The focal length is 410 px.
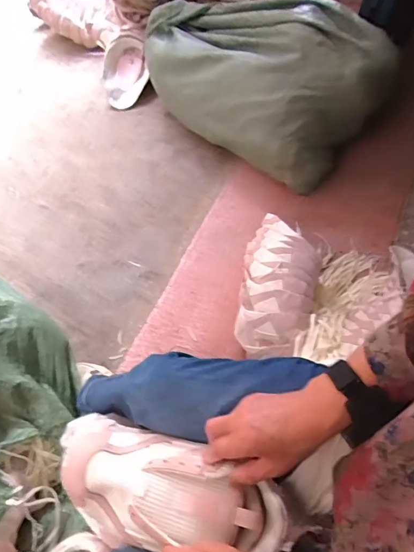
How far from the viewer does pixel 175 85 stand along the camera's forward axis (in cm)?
128.8

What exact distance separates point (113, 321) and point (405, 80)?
1104 mm

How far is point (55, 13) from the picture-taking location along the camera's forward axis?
5.275 feet

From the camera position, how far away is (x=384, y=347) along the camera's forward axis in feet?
1.189

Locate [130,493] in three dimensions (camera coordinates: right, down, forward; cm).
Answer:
(-7.7, 21.7, 40.8)

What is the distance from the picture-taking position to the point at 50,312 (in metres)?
1.048

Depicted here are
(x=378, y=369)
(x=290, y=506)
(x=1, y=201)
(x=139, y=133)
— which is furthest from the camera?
(x=139, y=133)

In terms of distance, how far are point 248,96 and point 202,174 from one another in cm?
28.2

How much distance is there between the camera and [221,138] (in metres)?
1.198

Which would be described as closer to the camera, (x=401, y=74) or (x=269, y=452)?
(x=269, y=452)

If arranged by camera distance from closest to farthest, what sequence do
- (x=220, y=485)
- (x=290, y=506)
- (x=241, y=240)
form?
(x=220, y=485) → (x=290, y=506) → (x=241, y=240)

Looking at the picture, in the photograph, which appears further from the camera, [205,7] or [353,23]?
[205,7]

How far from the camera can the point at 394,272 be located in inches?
40.71

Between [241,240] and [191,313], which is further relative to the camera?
[241,240]

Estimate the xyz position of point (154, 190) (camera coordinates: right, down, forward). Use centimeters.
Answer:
(-16.1, -26.1, 124.4)

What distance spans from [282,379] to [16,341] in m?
0.555

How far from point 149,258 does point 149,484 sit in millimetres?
756

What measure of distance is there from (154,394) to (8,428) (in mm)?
417

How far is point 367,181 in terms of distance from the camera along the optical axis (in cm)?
126.1

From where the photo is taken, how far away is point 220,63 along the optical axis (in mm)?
1172

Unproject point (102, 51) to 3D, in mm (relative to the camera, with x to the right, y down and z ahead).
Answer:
(-429, -917, 1665)

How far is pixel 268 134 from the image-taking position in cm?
112.3

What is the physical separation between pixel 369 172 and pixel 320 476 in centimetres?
105.5
